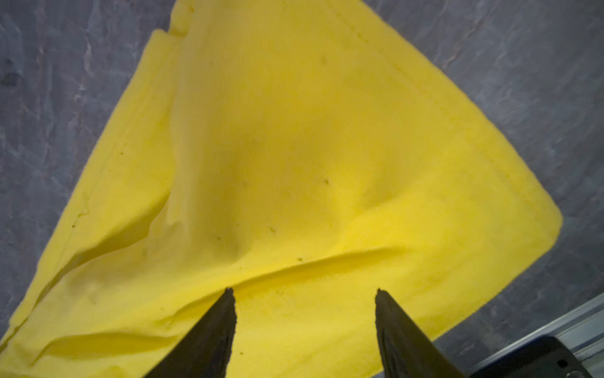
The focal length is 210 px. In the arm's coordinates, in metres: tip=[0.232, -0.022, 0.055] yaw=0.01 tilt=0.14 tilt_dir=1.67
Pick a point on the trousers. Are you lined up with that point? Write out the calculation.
Trousers: at (294, 163)
Going straight down, the gripper lands at: (304, 254)
Offset right in the image ≈ -0.005 m
Offset up in the image ≈ 0.052 m
Image right, in the arm's axes = (cos(yaw), sin(yaw)) = (cos(0.01), sin(0.01)) = (1.000, 0.010)
Image up, in the arm's axes = (-sin(yaw), cos(yaw)) = (-0.010, 1.000)
Move = offset right × image right + offset up × image up = -0.005 × (1.000, 0.010) + 0.052 × (-0.010, 1.000) = (-0.006, 0.052) m
Goal = tip + move = (0.232, -0.022) + (-0.006, 0.052) = (0.226, 0.030) m
Distance to move = √((-0.006)² + 0.052²) = 0.052 m
Lined up (within 0.02 m)? 0.052 ≥ 0.02, so no
